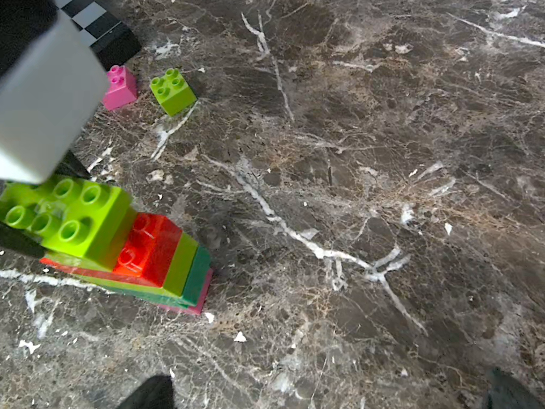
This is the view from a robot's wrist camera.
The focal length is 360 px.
Gripper needs clearance from the pink brick at (121, 94). Right or left? right
Is the long lime brick at (174, 282) inside the sphere of radius 300 mm centered on the gripper fingertips? Yes or no? yes
quick depth q: does the lime lego brick at (171, 90) need to go farther from the cam or closer to the cam to get to the long lime brick at (174, 282)? closer
Answer left or right: which side of the lime lego brick at (171, 90) is the hand on in the photo? right
Which way does the long lime brick at (174, 282) need to move relative to the camera to reach the pink brick at (121, 94), farther or closer? farther
Vertically in the image, from the long lime brick at (174, 282) to the lime lego brick at (171, 90): up or down? up
